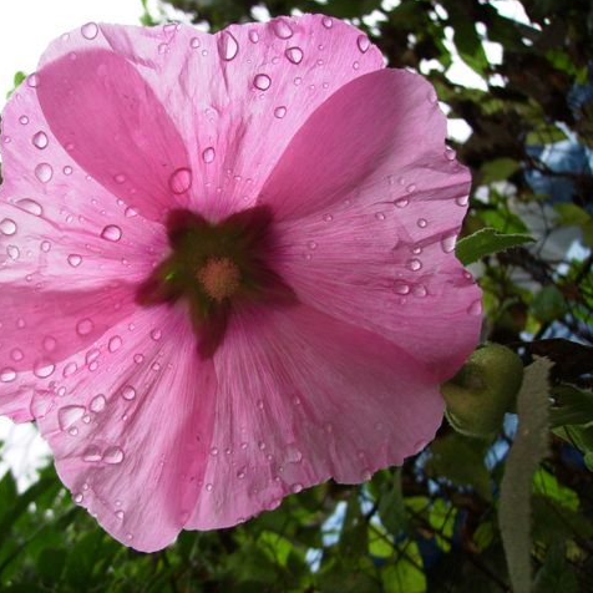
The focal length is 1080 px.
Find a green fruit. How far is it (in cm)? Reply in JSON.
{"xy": [483, 390], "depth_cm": 19.6}
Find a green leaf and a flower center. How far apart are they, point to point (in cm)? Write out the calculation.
Green leaf: pixel (487, 244), depth ≈ 21.2 cm
Flower center: pixel (217, 270), depth ≈ 23.1 cm
Gap across the image ≈ 5.3 cm
Depth gap = 23.1 - 21.2 = 1.9 cm
Total distance = √(gap across the image² + depth gap²) = √(5.3² + 1.9²) = 5.6 cm
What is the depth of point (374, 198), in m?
0.196
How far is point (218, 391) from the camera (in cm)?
22.0
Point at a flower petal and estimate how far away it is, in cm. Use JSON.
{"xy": [192, 102], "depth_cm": 19.8}
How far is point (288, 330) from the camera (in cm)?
21.7
